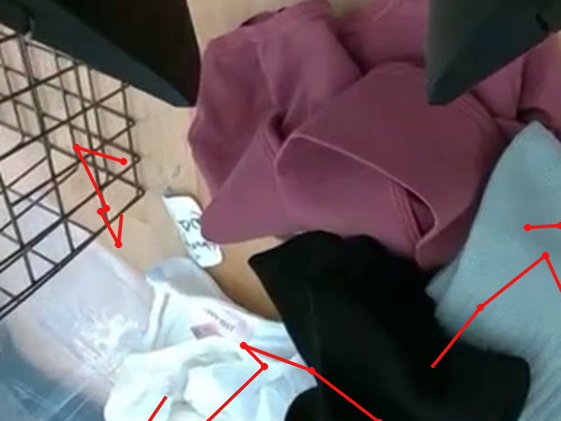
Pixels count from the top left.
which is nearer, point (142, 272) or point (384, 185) point (384, 185)
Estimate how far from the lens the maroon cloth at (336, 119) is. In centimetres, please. 19.3
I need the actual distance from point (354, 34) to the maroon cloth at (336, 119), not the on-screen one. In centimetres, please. 4.3
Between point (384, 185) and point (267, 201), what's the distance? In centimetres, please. 5.0
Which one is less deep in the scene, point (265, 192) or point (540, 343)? point (540, 343)
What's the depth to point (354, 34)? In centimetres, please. 21.4
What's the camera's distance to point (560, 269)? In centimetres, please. 19.0
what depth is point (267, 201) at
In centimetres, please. 23.5
